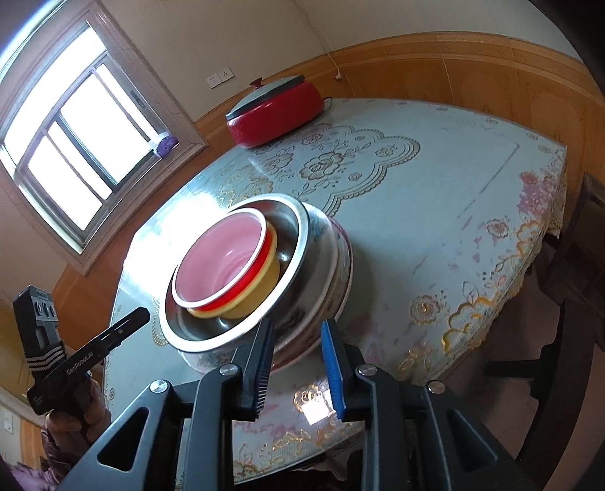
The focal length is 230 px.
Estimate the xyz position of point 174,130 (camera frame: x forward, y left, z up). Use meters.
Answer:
(1.132, 0.768, 0.834)

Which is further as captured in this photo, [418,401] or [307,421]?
[307,421]

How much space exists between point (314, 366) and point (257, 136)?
2.108 feet

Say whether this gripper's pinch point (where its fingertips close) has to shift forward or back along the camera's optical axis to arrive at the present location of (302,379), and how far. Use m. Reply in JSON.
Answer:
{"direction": "forward", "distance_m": 0.056}

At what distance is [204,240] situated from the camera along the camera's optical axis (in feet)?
0.804

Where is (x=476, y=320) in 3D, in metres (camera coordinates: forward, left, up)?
(0.141, -0.143, -0.046)

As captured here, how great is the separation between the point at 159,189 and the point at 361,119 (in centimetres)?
135.3

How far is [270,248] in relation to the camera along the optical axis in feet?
0.613

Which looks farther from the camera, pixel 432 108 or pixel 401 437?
pixel 432 108

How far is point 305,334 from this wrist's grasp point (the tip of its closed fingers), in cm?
3.2

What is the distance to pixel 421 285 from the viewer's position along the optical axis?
185 millimetres

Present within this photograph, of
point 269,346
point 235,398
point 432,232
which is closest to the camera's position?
point 235,398

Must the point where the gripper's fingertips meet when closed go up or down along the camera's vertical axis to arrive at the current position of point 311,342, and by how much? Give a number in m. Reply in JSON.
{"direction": "down", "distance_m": 0.021}

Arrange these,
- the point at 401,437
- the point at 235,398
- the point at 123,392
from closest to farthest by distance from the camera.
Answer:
the point at 401,437 < the point at 235,398 < the point at 123,392

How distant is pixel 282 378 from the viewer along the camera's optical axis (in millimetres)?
194

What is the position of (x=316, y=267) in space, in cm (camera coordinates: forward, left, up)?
(16.4, -1.3, -0.3)

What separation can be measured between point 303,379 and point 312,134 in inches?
21.96

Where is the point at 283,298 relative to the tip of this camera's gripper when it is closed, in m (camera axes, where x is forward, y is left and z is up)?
(0.024, 0.011, 0.013)

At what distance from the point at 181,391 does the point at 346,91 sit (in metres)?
1.951

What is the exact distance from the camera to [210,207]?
1.723 ft

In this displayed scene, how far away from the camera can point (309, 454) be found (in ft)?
0.455

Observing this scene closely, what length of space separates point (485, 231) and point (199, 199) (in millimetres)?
666

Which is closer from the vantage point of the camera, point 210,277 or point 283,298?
point 283,298

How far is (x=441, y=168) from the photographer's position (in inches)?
10.07

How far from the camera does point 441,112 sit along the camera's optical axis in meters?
0.347

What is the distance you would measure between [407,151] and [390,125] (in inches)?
5.22

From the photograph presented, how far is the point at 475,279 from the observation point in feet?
0.524
